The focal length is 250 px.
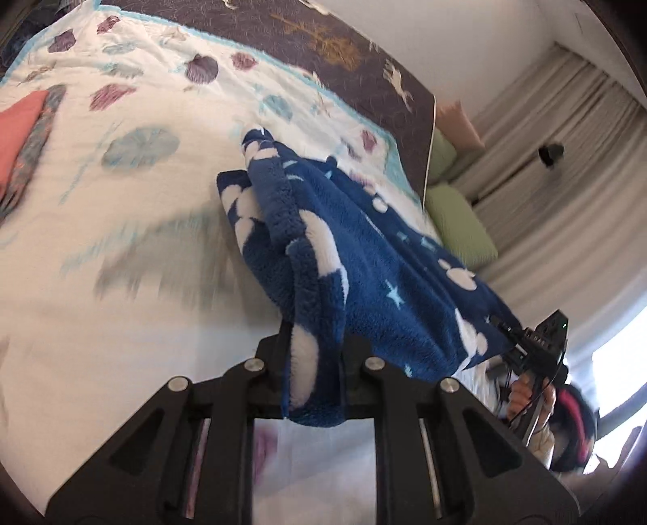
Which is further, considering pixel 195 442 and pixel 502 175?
pixel 502 175

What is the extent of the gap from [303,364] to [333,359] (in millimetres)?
12

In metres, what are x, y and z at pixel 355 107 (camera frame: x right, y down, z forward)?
(0.166, -0.606, 0.865)

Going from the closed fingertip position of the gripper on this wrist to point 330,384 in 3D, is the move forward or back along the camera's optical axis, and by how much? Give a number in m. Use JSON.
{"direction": "back", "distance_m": 0.047}

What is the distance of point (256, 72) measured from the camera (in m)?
0.575

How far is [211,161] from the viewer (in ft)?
0.909

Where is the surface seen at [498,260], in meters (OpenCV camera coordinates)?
(1.047, 0.025, 1.125)

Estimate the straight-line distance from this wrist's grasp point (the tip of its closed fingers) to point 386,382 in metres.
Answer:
0.068

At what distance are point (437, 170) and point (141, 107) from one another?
1.494 metres

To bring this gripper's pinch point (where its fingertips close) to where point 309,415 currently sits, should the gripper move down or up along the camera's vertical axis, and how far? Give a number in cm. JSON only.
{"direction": "down", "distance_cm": 2.4}

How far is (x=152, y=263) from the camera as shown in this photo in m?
0.171

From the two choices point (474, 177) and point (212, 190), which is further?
point (474, 177)

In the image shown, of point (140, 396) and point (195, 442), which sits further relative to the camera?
point (140, 396)

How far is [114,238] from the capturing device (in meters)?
0.162

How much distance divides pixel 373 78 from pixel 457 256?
0.935 m

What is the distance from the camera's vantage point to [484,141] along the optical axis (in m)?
1.241

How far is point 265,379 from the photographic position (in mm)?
73

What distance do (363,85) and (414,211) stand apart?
0.602 meters

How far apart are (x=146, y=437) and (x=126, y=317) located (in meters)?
0.134

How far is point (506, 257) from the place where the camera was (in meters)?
1.083

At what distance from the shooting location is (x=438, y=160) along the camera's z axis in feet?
4.137

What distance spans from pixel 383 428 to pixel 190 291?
174 millimetres

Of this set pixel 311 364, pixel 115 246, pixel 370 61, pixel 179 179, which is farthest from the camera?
pixel 370 61

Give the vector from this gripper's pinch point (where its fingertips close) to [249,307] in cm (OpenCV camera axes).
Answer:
(-5.5, 1.0, 7.4)

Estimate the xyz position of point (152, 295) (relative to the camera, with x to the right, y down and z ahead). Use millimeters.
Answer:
(-124, 30, 159)

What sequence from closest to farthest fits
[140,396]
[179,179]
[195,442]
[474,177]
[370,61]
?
[195,442] < [140,396] < [179,179] < [370,61] < [474,177]

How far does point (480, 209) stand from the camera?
48.72 inches
